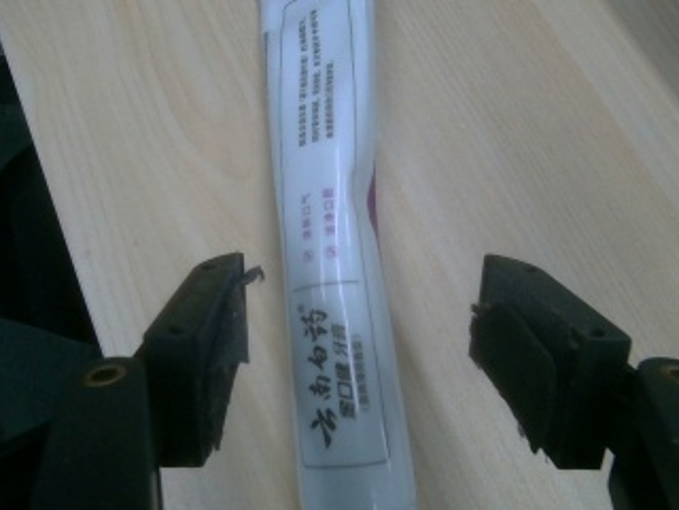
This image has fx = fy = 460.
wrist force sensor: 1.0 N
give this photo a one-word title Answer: toothpaste
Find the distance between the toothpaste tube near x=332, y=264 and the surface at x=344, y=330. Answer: Approximately 1.7 cm.
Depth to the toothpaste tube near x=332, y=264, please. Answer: 11.9 cm from the camera.
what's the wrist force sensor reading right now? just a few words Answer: it reads 1.0 N
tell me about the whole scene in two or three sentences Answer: a white toothpaste tube with chinese writing lies on a pale wood-grain surface. two dark gripper fingers are open on either side of it, and the area past the left edge of the surface is dark.
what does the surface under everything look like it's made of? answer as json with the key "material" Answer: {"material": "wood or wood-look laminate"}
